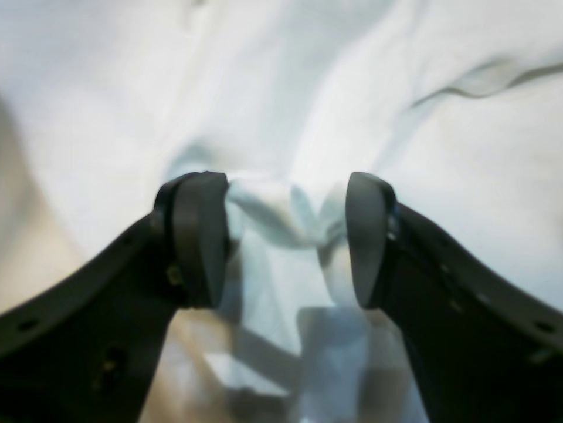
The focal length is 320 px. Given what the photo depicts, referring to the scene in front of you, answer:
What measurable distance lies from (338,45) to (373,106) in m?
0.035

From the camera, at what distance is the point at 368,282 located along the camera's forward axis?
108 mm

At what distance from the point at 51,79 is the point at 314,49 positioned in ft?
0.410

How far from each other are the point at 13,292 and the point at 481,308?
17.3cm

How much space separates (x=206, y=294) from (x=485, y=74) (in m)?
0.163

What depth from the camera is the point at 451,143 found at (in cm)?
15.3

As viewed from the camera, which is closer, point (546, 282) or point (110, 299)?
point (110, 299)

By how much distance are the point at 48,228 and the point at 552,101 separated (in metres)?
0.246

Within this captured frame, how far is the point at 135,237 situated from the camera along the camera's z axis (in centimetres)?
10.2

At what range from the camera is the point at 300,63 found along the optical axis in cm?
15.5

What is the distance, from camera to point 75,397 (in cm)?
7.1

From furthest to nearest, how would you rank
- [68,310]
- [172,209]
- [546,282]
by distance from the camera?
[546,282] > [172,209] > [68,310]

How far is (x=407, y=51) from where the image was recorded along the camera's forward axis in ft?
0.504

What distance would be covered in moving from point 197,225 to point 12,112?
0.121 meters

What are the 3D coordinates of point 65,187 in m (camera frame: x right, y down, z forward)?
(-0.097, -0.011, 0.152)

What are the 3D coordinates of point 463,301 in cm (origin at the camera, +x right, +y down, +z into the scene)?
(4.1, 2.0, 6.9)

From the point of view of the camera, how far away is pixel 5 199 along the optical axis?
14.5cm

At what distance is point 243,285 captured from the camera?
0.147 meters

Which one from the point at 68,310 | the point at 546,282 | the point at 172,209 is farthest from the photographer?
the point at 546,282

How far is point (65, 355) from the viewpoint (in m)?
0.069

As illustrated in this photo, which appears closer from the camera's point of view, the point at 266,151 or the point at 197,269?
the point at 197,269

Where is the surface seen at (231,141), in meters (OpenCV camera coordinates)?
(-0.023, -0.032, 0.150)
